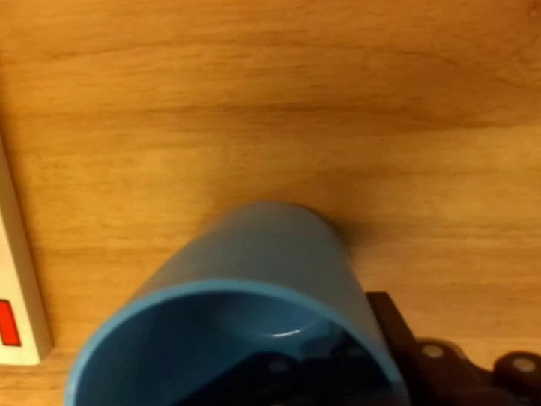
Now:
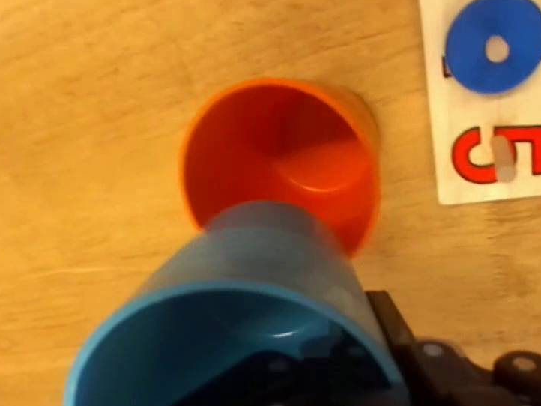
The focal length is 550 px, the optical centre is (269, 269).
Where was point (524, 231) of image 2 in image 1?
[29, 388]
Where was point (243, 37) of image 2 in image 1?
out of view
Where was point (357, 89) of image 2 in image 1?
out of view
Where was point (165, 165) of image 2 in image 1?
out of view
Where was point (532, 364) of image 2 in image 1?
on the gripper
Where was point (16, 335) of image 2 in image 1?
out of view
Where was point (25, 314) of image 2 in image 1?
out of view
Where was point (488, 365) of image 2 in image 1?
on the gripper
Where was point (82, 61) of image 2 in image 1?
out of view
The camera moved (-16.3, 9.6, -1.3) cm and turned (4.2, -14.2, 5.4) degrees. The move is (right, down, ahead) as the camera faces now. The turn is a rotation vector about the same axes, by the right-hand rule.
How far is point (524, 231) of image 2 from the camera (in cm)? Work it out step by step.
In image 1: (29, 388)
Lens distortion: small
Without the rotation = (29, 388) rotated by (-4.2, 14.2, -5.4) degrees = (188, 436)
Disparity in x = 188 − 524 = -336 px
Pixels from centre = 188 − 269 = -81 px
Depth = (focal length × move right − pixels from centre × move ahead) / disparity = (550 × (-16.3) − (-81) × (-1.3)) / (-336) = (-8965 − 105.3) / (-336) = -9070.3 / (-336) = 27.0 cm
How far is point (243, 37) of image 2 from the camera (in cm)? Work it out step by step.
In image 1: out of view, so can't triangulate
Depth ≈ 27.3 cm
